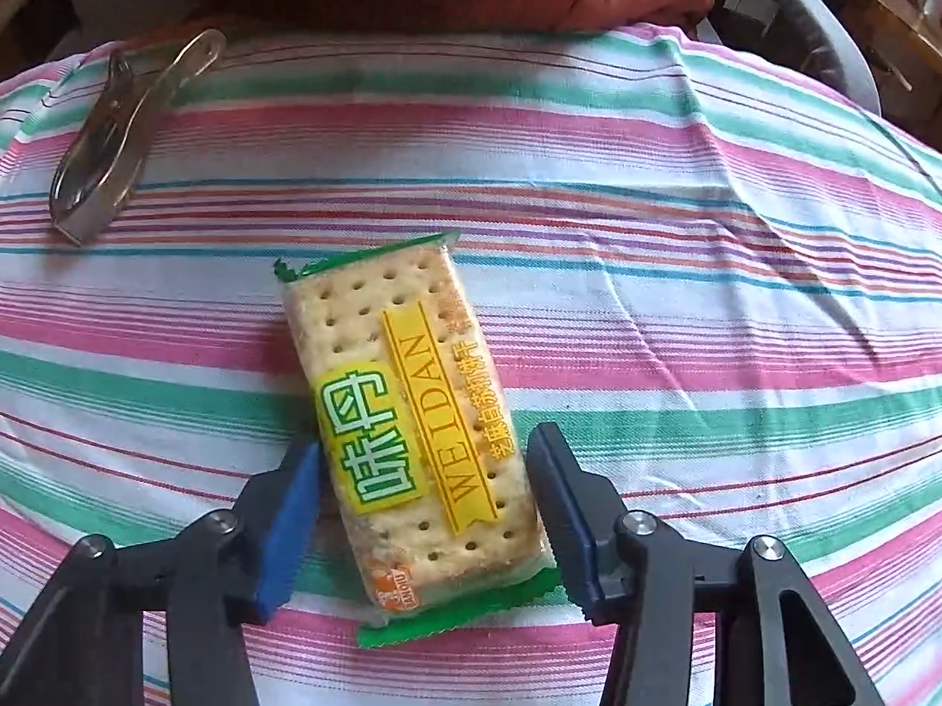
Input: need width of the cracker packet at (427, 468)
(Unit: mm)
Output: About 45mm
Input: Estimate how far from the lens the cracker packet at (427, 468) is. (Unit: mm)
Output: About 101mm
